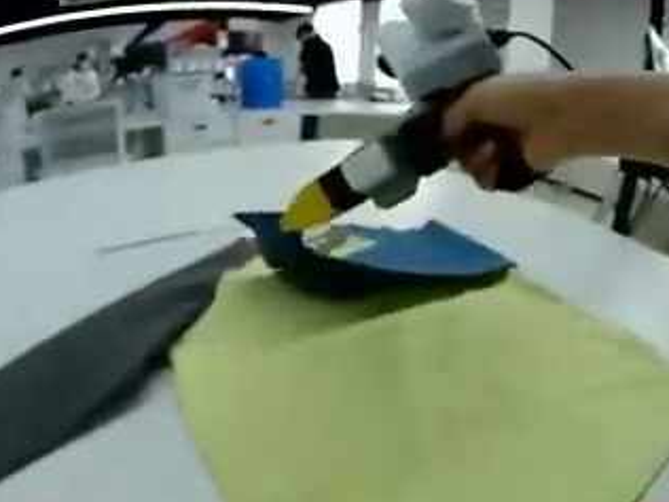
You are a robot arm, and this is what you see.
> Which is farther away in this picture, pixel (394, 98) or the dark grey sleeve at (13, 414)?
Pixel (394, 98)
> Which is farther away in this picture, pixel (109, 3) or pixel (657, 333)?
Pixel (109, 3)
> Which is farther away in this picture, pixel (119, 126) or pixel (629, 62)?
Pixel (629, 62)
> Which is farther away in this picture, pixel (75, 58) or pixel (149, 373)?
Pixel (75, 58)
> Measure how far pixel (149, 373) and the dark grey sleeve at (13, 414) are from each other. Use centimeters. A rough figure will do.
10 cm
